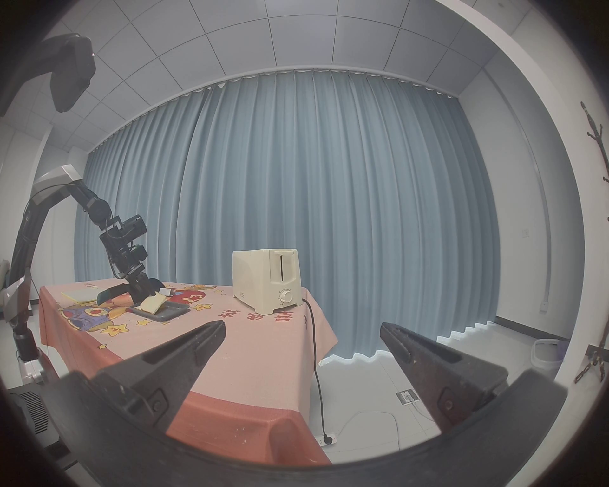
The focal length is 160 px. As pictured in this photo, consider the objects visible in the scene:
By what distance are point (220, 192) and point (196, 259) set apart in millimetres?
594

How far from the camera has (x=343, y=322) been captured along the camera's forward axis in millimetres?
1182

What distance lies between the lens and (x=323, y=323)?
44.6cm

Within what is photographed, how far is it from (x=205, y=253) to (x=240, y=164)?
806 millimetres

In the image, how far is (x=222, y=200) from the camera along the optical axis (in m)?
1.230

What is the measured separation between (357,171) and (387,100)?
1012 millimetres

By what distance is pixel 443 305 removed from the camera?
116.1 cm

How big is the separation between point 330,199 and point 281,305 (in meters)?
1.017

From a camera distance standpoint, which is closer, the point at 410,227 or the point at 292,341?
the point at 292,341

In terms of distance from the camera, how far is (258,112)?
1.316 meters

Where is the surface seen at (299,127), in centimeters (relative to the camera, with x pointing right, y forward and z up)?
(-3.0, 128.6, 103.3)

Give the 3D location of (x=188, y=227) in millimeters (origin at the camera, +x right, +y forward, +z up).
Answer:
(-994, 1252, 145)

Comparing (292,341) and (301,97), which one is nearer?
(292,341)

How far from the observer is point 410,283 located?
3.854 feet

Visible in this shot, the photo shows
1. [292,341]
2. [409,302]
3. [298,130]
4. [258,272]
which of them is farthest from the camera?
[298,130]

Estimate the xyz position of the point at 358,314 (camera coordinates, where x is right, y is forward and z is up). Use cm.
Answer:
(43.2, 119.5, -55.0)

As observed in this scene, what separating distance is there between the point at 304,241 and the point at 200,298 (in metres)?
0.839

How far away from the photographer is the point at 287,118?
1301 millimetres

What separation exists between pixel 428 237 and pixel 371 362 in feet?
3.677

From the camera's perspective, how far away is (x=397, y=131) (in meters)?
1.246

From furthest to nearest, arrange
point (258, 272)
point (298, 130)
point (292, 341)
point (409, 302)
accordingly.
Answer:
point (298, 130), point (409, 302), point (258, 272), point (292, 341)

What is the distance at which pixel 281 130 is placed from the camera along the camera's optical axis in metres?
1.291

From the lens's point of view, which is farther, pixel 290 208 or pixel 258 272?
pixel 290 208
